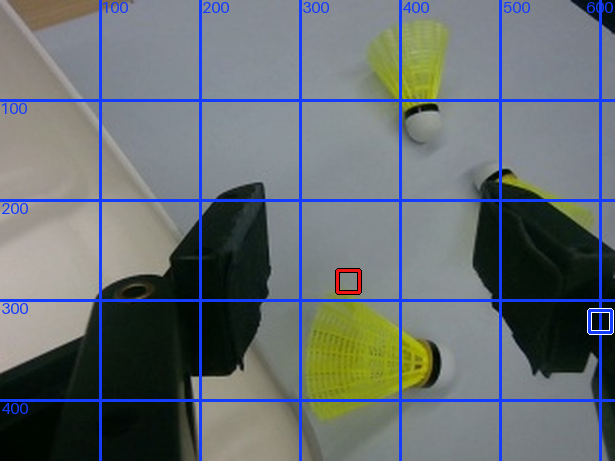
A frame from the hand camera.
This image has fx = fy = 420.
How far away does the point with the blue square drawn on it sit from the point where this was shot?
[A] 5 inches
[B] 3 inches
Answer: [B]
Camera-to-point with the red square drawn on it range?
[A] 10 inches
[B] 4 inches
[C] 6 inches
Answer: [A]
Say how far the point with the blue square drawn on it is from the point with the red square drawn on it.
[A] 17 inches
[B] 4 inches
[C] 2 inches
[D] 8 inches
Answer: [D]
